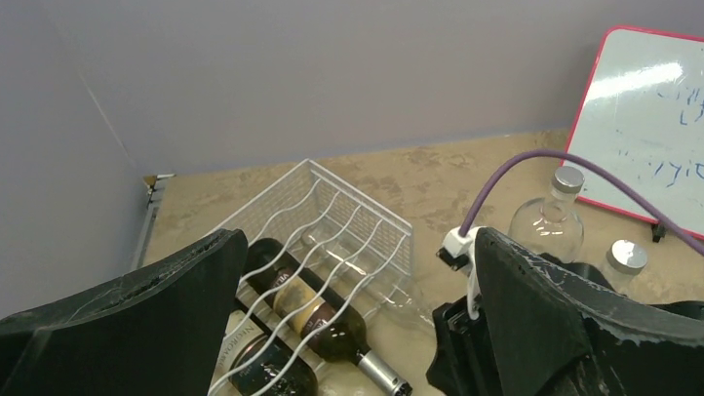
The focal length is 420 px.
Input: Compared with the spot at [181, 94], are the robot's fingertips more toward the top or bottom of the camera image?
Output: bottom
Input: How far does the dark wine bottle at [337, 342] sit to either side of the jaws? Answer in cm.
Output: 4 centimetres left
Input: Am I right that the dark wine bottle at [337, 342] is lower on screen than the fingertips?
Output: yes
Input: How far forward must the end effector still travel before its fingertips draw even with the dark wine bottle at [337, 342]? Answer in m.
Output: about 0.11 metres
